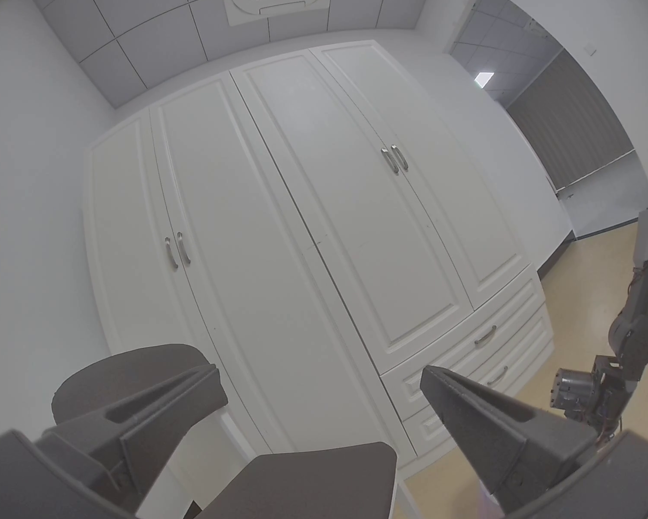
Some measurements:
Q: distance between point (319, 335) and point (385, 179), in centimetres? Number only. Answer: 55
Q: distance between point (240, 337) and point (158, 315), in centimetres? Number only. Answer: 28
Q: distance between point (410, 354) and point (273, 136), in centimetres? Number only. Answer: 86
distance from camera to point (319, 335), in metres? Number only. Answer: 0.62
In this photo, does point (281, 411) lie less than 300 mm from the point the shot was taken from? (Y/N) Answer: N
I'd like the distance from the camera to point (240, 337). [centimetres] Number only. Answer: 60
